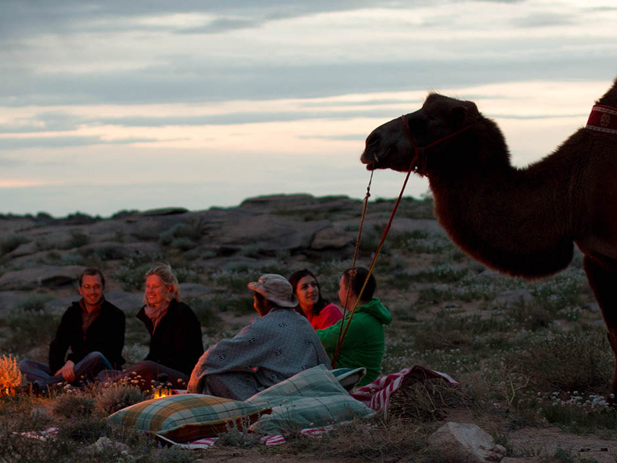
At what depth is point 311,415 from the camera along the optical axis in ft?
22.5

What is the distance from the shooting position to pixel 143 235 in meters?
31.1

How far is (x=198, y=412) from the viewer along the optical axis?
683 cm

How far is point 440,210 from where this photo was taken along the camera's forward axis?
7.13m

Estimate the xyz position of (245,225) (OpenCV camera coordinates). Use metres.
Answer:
(-2.03, -0.18, 28.55)

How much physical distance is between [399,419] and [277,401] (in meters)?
1.16

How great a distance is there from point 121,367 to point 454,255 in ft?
51.6

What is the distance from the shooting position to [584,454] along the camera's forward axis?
6.14m

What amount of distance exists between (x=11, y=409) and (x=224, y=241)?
766 inches

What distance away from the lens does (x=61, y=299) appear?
20037 millimetres

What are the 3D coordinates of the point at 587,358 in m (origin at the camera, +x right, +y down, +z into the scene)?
(2.76, 1.25, 8.82)

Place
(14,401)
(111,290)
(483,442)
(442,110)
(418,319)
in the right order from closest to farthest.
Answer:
(483,442)
(442,110)
(14,401)
(418,319)
(111,290)

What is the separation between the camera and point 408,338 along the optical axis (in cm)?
1479

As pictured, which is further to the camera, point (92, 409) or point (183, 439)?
point (92, 409)

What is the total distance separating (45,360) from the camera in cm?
1361

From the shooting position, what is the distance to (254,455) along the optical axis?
6272mm

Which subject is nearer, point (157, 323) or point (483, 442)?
point (483, 442)

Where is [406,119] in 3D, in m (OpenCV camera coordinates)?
(0.77, -0.88, 7.01)

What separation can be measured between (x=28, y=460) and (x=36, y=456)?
7 centimetres

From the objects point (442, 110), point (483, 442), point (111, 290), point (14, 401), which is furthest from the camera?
point (111, 290)

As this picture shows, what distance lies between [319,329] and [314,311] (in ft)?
0.75

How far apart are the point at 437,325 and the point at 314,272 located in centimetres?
874

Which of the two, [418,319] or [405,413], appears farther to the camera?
[418,319]
